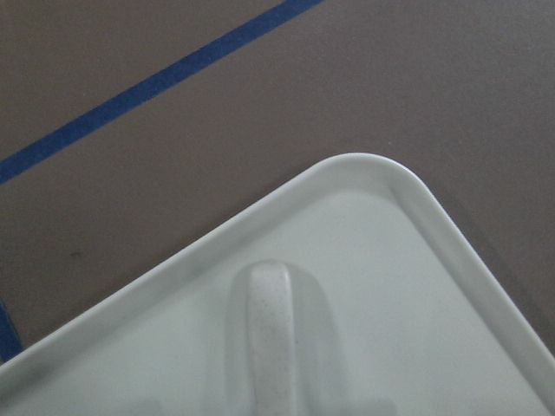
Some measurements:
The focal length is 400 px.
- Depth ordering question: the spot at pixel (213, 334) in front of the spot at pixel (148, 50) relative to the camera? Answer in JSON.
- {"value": true}
